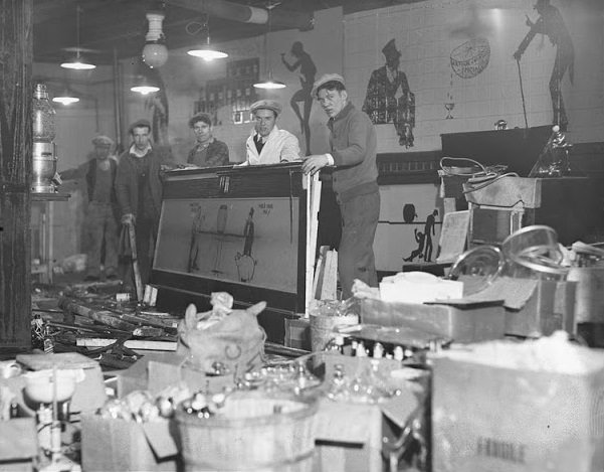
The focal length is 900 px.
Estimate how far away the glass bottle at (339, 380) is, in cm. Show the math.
Opposite edges: (342, 365), (335, 399)
Real size ≈ 18.8 cm
Size in pixels = √((342 - 335)² + (399 - 365)²) = 35 px
Distance from the camera = focal length × real size / size in pixels = 900 × 18.8 / 35 = 483.4 cm
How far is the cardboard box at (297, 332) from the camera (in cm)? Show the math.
Opposite edges: (302, 317), (302, 350)
Real size ≈ 30.2 cm
Size in pixels = 350 - 317 = 33 px
Distance from the camera = focal length × real size / size in pixels = 900 × 30.2 / 33 = 823.6 cm
